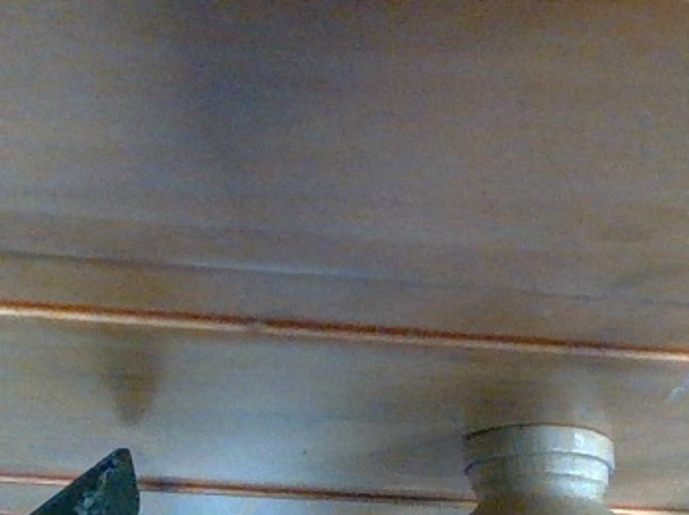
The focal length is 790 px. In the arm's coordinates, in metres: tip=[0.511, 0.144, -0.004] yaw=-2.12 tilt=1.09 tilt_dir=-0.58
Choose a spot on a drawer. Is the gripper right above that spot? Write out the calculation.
Drawer: at (243, 378)
Going straight down, the gripper lands at: (442, 466)
Offset right in the image ≈ -0.024 m
Offset up in the image ≈ 0.001 m
Image right, in the arm's axes = (cos(yaw), sin(yaw)) = (cos(-2.12), sin(-2.12)) = (-0.522, -0.853)
Image up, in the arm's axes = (-sin(yaw), cos(yaw)) = (0.853, -0.522)
Move = offset right · image right + offset up · image up = -0.024 · (-0.522, -0.853) + 0.001 · (0.853, -0.522) = (0.013, 0.020) m
New position = tip + move = (0.511, 0.144) + (0.013, 0.020) = (0.524, 0.164) m
Distance to move = √(0.013² + 0.020²) = 0.024 m
Lined up (within 0.02 m)? 0.024 ≥ 0.02, so no
